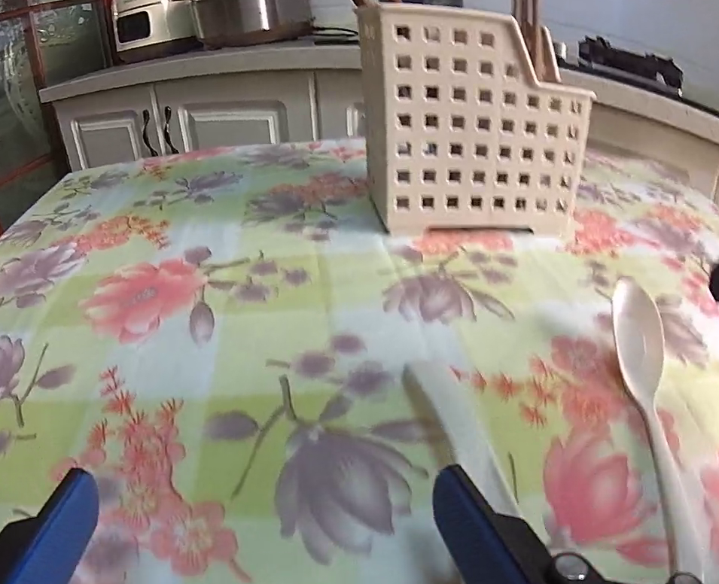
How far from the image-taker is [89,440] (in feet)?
0.52

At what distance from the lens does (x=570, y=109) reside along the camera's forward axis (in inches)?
10.57

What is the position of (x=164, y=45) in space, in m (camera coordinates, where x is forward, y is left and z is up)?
(1.041, 0.478, 0.681)

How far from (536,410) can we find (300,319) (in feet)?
0.39

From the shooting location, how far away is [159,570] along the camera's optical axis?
0.385 ft

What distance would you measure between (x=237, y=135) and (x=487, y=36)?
752 millimetres

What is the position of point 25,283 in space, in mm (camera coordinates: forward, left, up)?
(262, 228, 13)

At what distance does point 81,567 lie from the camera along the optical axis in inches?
4.44

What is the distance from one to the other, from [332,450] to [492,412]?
0.07 m

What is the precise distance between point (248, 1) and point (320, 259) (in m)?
0.95

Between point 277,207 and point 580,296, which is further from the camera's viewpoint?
point 277,207

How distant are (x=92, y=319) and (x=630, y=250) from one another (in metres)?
0.37

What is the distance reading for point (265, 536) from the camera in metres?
0.13

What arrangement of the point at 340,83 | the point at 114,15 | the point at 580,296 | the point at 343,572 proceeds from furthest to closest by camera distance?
the point at 114,15, the point at 340,83, the point at 580,296, the point at 343,572

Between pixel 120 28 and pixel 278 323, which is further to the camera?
pixel 120 28

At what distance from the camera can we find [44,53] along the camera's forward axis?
106.2 cm

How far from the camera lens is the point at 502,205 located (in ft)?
1.00

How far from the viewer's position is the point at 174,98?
2.907 ft

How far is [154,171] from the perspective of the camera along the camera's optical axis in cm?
43.9

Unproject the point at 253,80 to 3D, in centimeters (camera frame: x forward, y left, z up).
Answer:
(81.6, 18.5, 41.4)

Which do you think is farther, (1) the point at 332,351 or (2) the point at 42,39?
(2) the point at 42,39

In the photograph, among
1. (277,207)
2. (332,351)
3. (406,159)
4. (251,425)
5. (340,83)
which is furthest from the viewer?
(340,83)

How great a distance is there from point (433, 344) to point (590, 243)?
0.607 ft
